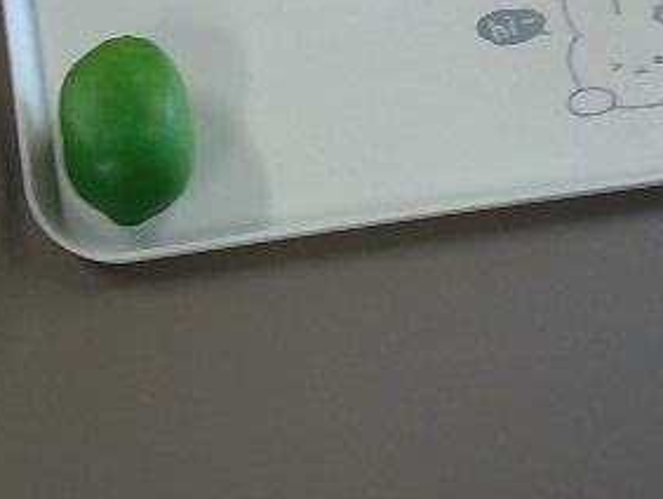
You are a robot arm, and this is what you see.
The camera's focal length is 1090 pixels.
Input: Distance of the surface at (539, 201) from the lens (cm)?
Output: 44.0 centimeters
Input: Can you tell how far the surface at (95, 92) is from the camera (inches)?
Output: 15.2 inches
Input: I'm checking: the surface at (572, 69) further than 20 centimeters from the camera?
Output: yes
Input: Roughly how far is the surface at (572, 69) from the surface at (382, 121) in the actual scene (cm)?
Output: 8.1 centimeters
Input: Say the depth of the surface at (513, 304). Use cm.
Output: 42.6 centimeters
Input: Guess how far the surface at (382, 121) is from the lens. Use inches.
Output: 17.5 inches
